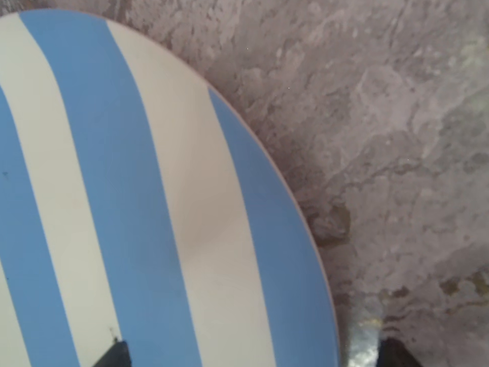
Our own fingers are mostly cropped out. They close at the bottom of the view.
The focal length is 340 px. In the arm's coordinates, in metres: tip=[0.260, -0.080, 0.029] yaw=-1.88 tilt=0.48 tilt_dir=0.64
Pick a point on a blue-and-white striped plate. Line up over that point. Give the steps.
Blue-and-white striped plate: at (109, 215)
Going straight down, the gripper lands at: (266, 328)
Gap right in the picture ~ -0.063 m
Gap up in the picture ~ 0.026 m
Picture right, in the arm's axes = (cos(yaw), sin(yaw)) = (cos(-1.88), sin(-1.88)) = (-0.304, -0.953)
Picture up, in the arm's axes = (-sin(yaw), cos(yaw)) = (0.953, -0.304)
Move = gap right * picture right + gap up * picture up = -0.063 * (-0.304, -0.953) + 0.026 * (0.953, -0.304) = (0.044, 0.052) m
New position = tip + move = (0.260, -0.080) + (0.044, 0.052) = (0.304, -0.028) m
Length of the move = sqrt(0.044**2 + 0.052**2) = 0.068 m
Already lined up (within 0.02 m)? 0.068 >= 0.02, so no
